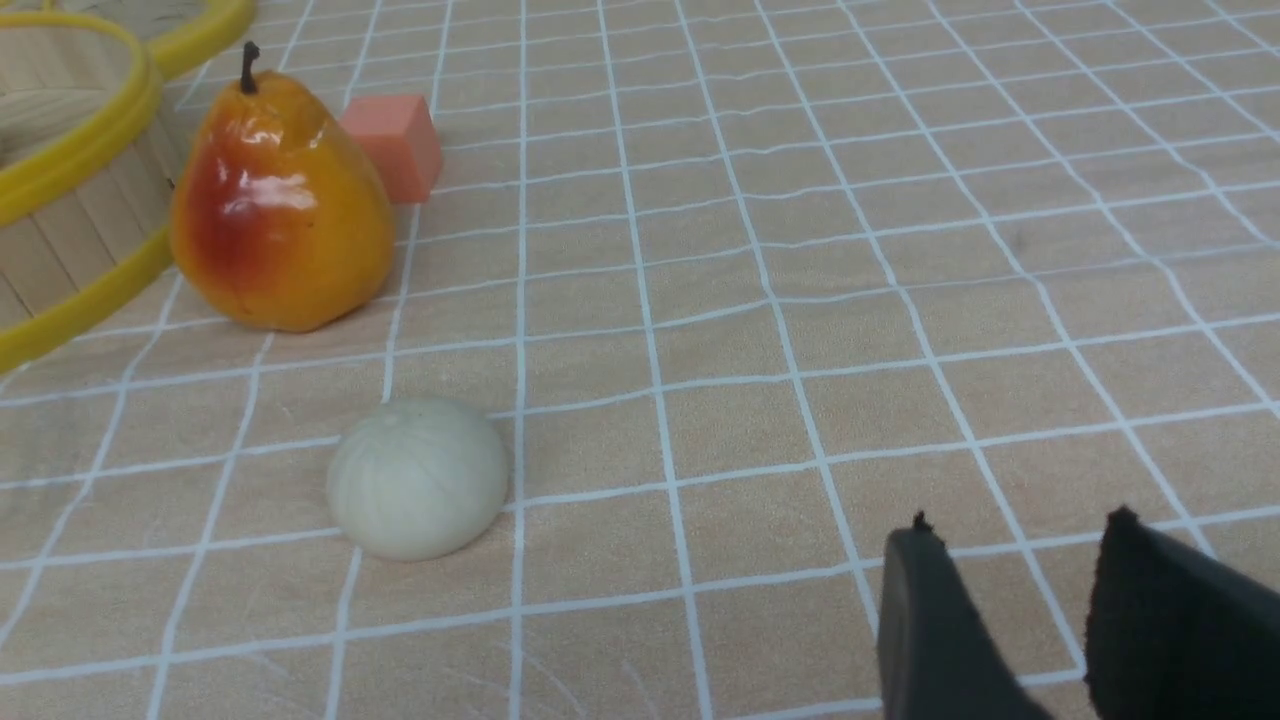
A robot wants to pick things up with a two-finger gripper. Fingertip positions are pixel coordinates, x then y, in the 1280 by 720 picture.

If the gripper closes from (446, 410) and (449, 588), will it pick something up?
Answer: Yes

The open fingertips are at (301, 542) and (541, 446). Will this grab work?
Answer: Yes

